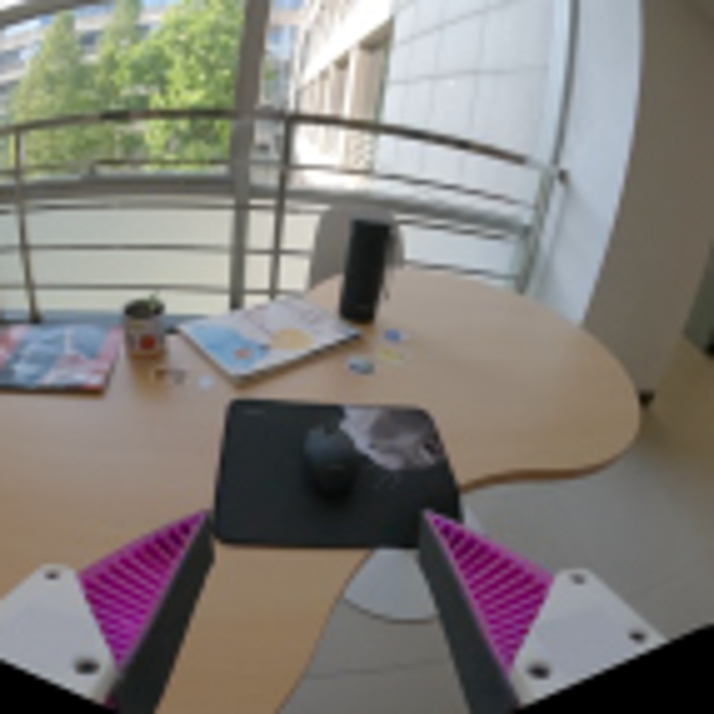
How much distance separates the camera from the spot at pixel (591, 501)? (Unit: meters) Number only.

1.57

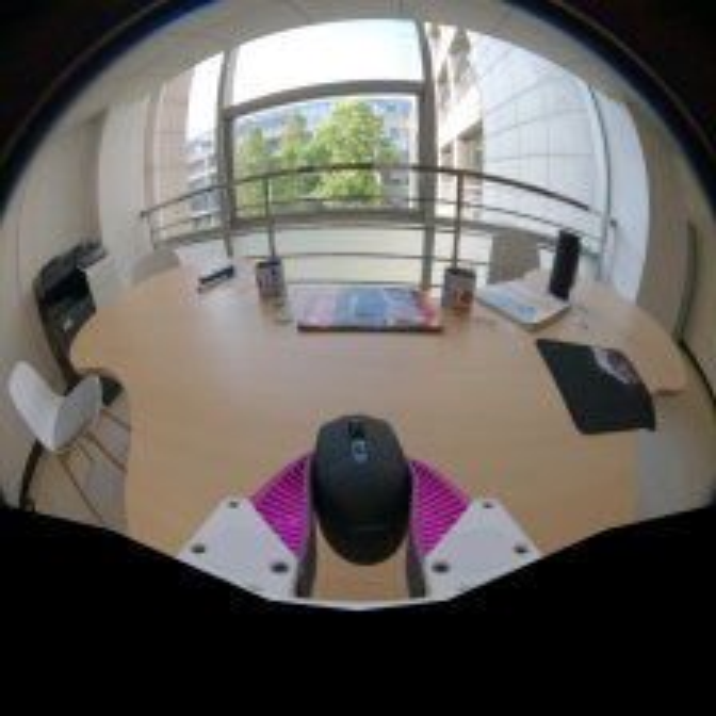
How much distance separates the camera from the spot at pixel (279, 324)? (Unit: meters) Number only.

0.55

